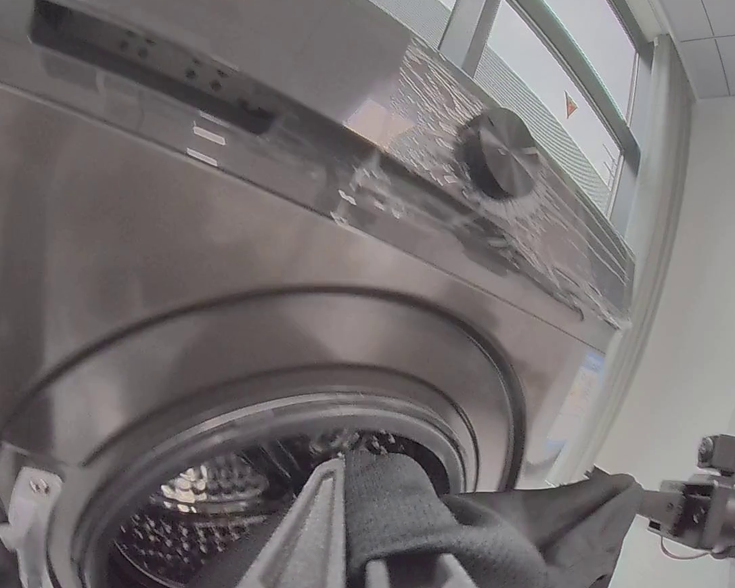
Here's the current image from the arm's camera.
Tell me how far into the scene the spot at pixel x=275, y=342 sits, measured from the camera. [cm]
17.7 cm
What depth does the camera see the spot at pixel x=283, y=16 at (cm)?
12.6 cm
Based on this photo, what's the distance between the spot at pixel x=275, y=342 and the spot at pixel x=428, y=370 (cm)?
10.9 cm
Let me know the depth of the spot at pixel x=428, y=370. [cm]
23.5 cm
Say which is more distant from the camera: the spot at pixel x=173, y=63 or the spot at pixel x=357, y=201.
the spot at pixel x=357, y=201
Distance from camera: which is greater, the spot at pixel x=649, y=454 or the spot at pixel x=269, y=100?
the spot at pixel x=649, y=454
